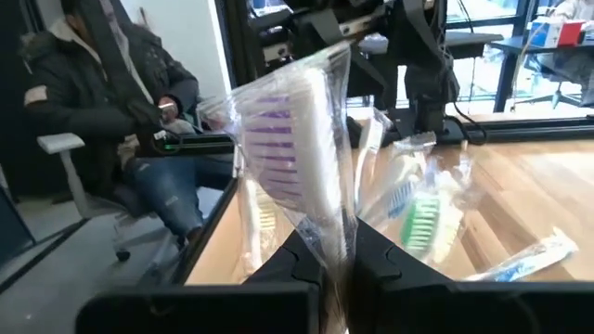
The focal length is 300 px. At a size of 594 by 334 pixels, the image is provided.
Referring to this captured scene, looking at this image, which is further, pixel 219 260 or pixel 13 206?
pixel 13 206

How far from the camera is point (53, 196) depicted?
2265 mm

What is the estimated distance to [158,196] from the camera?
1044 millimetres

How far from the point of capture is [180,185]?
3.491 feet

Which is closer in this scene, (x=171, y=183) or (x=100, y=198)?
(x=171, y=183)

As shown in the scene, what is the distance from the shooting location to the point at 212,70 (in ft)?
10.292

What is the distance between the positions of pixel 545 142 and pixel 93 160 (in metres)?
1.374

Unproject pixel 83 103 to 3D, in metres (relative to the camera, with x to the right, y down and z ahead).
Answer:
(-0.834, -0.238, 1.125)

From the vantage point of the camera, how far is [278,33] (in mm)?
234

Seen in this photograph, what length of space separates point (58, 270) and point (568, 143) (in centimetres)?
212.4

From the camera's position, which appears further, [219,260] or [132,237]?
[132,237]

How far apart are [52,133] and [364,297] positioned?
1321mm

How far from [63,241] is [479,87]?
11.558ft

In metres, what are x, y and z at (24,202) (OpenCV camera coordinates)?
(-2.096, 0.275, 2.231)

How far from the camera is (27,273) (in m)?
1.556

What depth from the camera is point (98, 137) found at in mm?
1084

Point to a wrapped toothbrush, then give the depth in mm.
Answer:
(297,159), 75 mm

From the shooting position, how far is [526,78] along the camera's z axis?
9.494 feet
